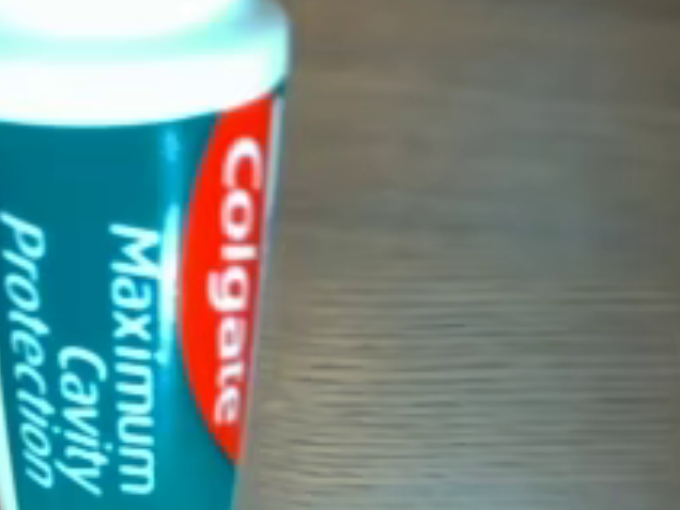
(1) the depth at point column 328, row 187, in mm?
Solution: 190 mm or so.
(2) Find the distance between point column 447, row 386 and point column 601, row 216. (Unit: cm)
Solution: Roughly 4 cm.
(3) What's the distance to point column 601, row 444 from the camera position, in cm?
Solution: 23 cm or so.
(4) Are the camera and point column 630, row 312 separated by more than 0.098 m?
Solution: yes
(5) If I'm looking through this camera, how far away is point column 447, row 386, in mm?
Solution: Roughly 210 mm.
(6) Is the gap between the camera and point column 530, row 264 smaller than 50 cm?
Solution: yes
